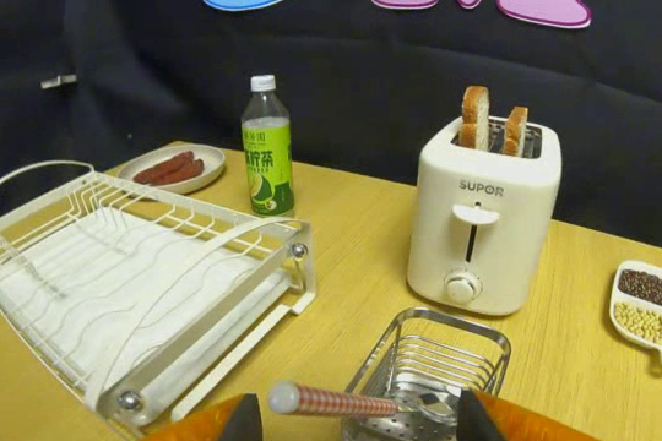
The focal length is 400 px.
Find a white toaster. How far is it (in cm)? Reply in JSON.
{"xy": [483, 190], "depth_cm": 30.0}
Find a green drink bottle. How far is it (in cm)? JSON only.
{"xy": [266, 119], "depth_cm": 44.5}
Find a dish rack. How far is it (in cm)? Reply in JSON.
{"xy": [140, 282], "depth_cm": 38.6}
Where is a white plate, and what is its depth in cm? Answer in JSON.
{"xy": [206, 153], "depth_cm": 72.6}
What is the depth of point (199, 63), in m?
0.733
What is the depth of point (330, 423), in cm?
27.0
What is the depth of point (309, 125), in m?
0.726
